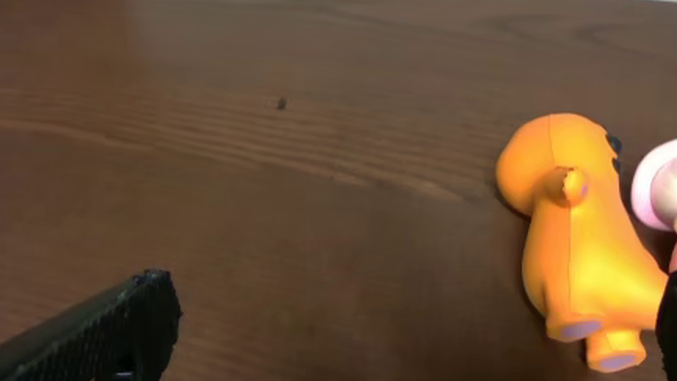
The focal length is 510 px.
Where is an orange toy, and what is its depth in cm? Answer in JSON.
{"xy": [596, 279], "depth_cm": 22.3}
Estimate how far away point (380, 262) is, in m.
0.287
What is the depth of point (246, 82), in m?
0.432
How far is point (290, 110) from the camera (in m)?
0.400
